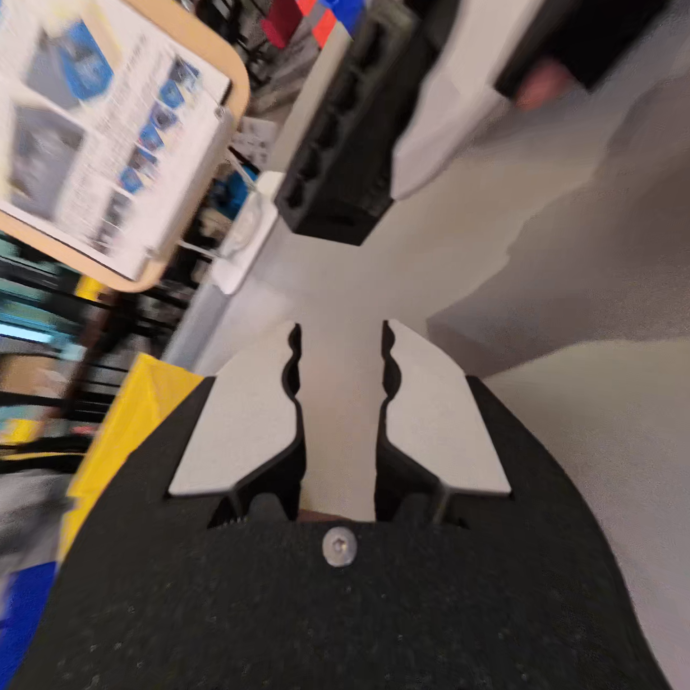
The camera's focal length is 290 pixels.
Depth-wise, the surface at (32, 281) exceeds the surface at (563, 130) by 1.20 m.
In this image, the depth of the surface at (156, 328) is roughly 2.78 m.
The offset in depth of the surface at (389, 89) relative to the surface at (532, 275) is -0.08 m.
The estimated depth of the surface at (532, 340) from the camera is 0.17 m.
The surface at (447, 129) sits 0.11 m from the camera.
